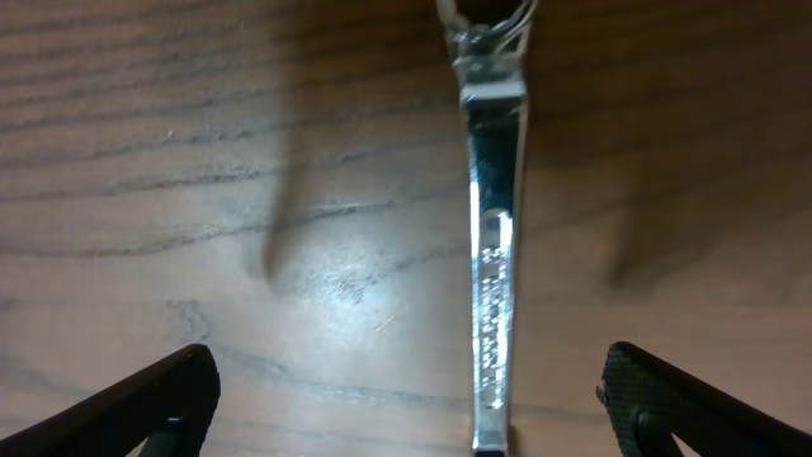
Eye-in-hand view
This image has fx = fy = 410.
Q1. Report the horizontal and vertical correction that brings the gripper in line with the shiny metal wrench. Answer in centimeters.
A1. Right by 1.6 cm, up by 7.0 cm

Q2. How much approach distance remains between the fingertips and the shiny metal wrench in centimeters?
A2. 1.1 cm

